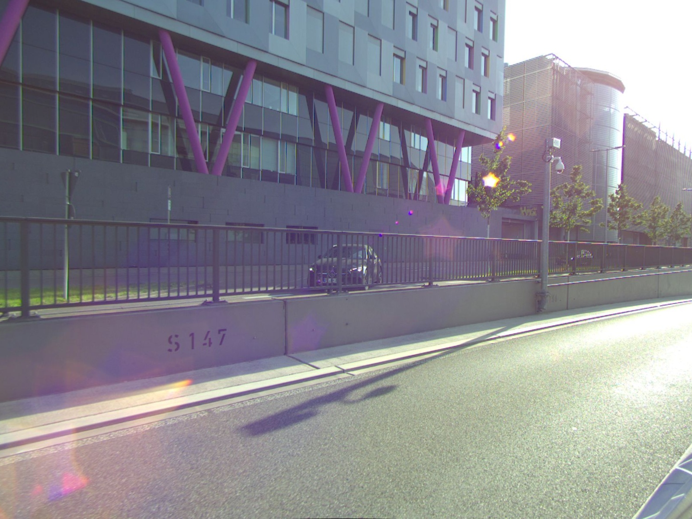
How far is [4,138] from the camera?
18.5 metres

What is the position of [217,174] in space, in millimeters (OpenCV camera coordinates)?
(-7093, -4531, 23690)

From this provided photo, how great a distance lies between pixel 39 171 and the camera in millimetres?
18435

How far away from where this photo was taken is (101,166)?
20.0 meters

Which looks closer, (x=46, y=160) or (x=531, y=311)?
(x=531, y=311)

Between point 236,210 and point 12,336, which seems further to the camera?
point 236,210

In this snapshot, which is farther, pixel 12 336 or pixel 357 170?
pixel 357 170

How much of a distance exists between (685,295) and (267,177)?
23312mm

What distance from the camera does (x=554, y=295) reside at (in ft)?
39.7

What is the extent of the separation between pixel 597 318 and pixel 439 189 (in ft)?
90.1

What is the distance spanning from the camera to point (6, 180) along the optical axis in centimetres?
1772

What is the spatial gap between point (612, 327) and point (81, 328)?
10.0 m

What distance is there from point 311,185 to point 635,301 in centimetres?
2043

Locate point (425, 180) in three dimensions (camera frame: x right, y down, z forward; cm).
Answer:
(729, -697, 3913)

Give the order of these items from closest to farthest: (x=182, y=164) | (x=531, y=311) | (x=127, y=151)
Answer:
1. (x=531, y=311)
2. (x=127, y=151)
3. (x=182, y=164)

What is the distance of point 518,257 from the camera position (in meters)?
11.1

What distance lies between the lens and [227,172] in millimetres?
25573

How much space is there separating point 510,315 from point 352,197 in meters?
20.9

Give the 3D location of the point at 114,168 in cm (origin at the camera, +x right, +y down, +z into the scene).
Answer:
(-1098, -417, 2032)

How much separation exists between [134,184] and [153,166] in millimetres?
1301

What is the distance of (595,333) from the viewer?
340 inches

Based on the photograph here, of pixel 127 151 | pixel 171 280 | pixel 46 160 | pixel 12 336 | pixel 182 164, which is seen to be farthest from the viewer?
pixel 182 164

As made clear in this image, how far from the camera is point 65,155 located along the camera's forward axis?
20.0 m
